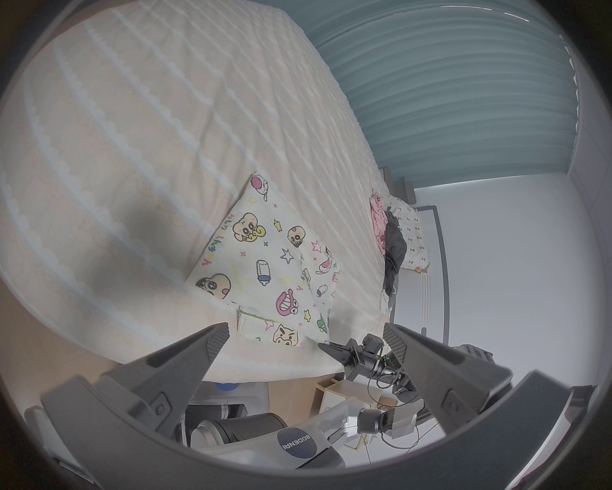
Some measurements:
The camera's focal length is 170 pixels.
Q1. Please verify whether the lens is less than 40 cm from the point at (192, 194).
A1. Yes.

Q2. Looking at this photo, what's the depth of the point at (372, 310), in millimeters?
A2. About 772 mm.

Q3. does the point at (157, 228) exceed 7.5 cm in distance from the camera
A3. Yes.

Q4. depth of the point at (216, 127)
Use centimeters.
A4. About 21.8 cm.

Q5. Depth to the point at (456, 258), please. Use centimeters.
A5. About 109.2 cm.

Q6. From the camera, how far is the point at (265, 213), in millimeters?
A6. About 265 mm.

